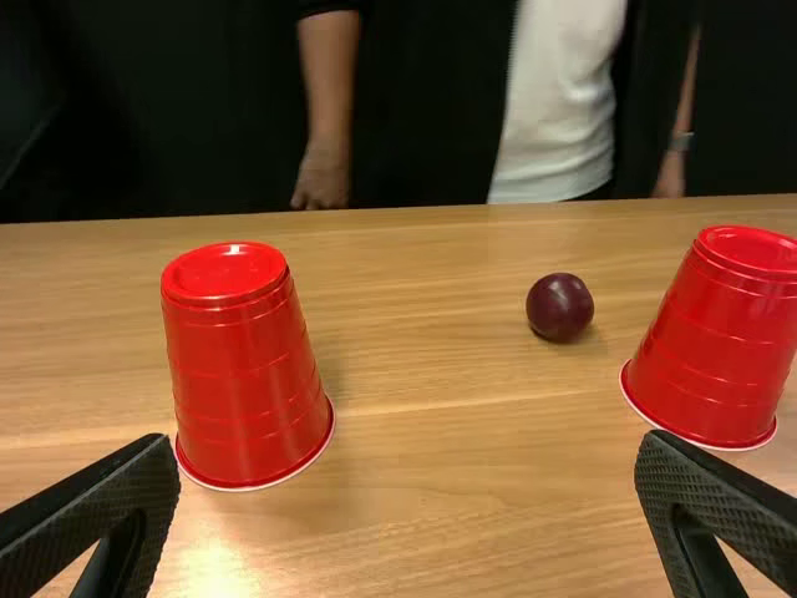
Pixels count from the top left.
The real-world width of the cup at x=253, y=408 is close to 3in.
